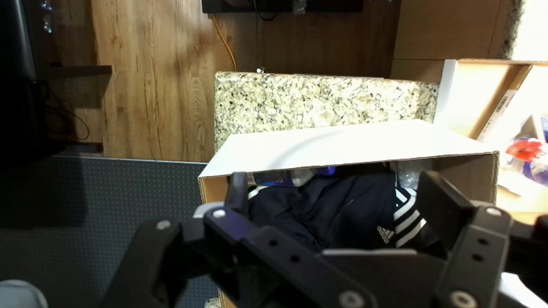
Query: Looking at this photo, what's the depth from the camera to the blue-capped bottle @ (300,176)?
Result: Approx. 19.5 in
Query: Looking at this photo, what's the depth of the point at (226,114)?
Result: Approx. 25.6 in
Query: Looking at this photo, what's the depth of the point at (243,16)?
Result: Approx. 55.1 in
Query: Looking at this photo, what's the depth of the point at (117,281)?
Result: Approx. 3.3 in
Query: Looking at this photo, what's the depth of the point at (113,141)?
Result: Approx. 62.9 in
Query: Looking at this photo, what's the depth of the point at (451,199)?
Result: Approx. 5.2 in
